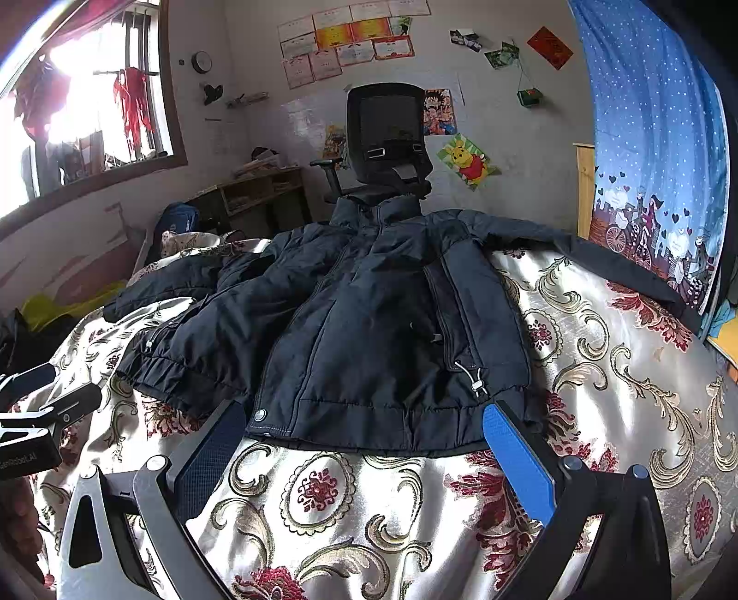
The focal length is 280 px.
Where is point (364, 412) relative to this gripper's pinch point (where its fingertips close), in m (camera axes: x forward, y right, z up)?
(0.133, -0.002, -0.051)

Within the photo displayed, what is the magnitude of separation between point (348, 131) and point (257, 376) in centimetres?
106.9

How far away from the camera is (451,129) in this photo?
1.566 metres

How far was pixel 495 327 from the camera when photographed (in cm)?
31.9

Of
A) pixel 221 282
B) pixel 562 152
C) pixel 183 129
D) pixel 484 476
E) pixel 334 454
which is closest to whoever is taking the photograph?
pixel 484 476

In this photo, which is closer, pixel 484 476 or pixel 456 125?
pixel 484 476

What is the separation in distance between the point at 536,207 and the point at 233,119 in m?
2.330

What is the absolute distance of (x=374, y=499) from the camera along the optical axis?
0.203 m

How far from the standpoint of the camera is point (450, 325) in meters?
0.354

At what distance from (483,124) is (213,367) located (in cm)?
210.9

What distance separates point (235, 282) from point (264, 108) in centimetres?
189.6

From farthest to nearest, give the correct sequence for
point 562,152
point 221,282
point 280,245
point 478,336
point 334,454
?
point 562,152 → point 280,245 → point 221,282 → point 478,336 → point 334,454

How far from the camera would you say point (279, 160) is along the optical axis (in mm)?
1797

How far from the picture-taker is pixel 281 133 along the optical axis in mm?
1705

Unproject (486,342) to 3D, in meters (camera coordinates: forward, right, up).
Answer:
(0.309, 0.142, -0.025)

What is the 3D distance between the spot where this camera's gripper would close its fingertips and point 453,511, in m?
0.140

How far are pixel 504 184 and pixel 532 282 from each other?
1789 millimetres

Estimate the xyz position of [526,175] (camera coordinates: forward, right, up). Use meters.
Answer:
(1.628, 1.177, 1.064)

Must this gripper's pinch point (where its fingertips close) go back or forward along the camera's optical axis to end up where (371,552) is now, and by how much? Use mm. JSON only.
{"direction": "forward", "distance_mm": 33}

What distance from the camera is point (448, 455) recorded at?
226 millimetres

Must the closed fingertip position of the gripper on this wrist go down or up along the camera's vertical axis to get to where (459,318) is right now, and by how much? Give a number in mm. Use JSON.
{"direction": "up", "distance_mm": 40}

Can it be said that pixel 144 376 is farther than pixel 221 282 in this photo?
No

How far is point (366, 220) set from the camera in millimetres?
700

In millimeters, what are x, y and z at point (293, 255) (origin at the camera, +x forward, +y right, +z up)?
(587, -155, 140)

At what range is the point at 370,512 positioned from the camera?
19.4 cm

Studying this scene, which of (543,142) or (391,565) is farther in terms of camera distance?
(543,142)

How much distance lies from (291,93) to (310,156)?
0.548m
